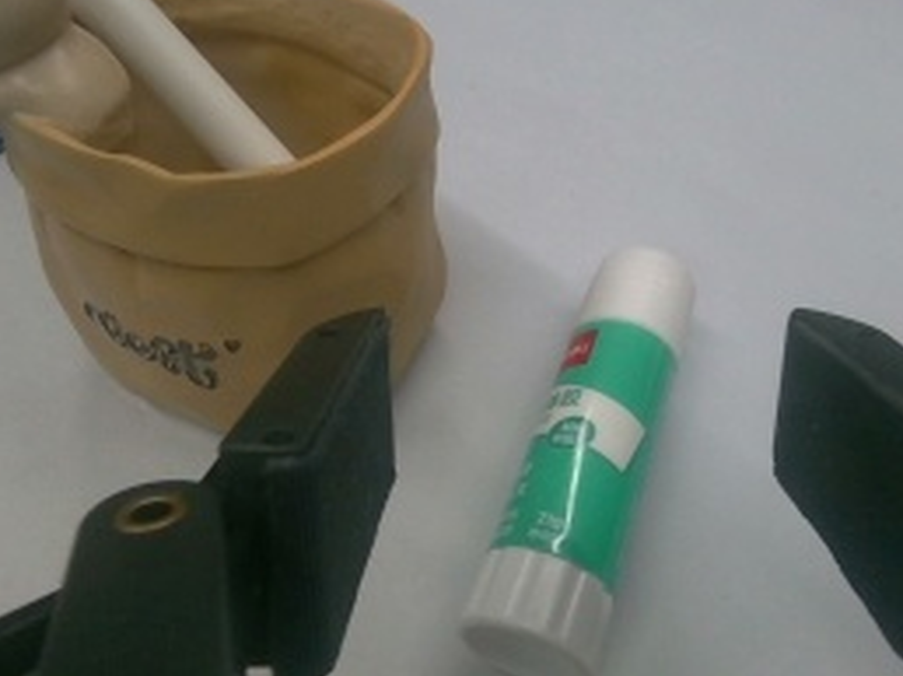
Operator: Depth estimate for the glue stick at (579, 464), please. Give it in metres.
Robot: 0.143
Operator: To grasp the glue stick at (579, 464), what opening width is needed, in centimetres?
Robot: 2.2
